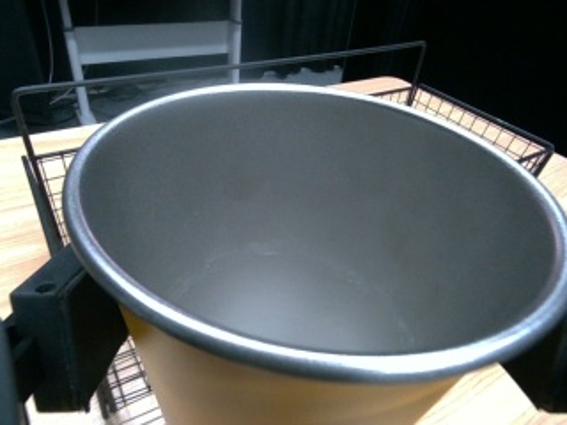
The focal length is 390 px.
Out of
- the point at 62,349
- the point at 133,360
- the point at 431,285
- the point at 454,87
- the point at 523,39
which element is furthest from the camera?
the point at 454,87

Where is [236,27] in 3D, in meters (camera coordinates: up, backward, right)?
(0.857, -1.764, -0.219)

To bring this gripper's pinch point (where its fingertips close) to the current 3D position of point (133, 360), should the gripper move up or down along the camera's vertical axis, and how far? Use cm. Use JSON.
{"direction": "down", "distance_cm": 7.8}

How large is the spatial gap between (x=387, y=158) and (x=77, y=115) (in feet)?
6.187

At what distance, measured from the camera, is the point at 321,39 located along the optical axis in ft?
7.692

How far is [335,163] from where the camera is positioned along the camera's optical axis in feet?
0.318

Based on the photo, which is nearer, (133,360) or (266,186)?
(266,186)

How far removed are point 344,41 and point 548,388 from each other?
8.563 ft

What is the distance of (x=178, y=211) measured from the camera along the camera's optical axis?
0.089 meters

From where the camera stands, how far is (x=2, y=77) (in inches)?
51.50

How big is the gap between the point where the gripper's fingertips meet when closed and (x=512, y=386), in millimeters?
210

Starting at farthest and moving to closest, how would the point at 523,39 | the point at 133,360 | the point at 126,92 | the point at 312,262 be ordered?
the point at 126,92 > the point at 523,39 > the point at 133,360 > the point at 312,262

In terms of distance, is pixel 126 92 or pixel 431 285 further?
pixel 126 92

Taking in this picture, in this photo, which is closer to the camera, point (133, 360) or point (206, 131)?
point (206, 131)

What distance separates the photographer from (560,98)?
1.005m

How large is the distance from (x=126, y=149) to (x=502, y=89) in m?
1.294

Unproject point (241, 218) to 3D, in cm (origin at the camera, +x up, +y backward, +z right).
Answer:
(-0.2, -10.2, -1.1)

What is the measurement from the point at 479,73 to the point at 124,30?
135.8 cm

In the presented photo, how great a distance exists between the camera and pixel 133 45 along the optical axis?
162.4 cm

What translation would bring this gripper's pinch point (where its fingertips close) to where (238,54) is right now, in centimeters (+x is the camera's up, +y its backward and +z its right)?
(77.3, -172.9, -22.2)

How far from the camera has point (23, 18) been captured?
117.8 centimetres

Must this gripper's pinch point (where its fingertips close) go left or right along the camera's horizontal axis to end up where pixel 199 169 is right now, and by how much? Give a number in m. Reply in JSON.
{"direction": "left", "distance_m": 0.022}

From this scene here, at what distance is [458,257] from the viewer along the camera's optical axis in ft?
0.260

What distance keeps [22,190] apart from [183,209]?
11.98 inches

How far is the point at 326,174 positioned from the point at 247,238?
0.092 ft

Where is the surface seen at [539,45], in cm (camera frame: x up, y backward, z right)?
(43.0, -102.8, 65.5)

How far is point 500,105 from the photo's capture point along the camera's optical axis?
1152 millimetres
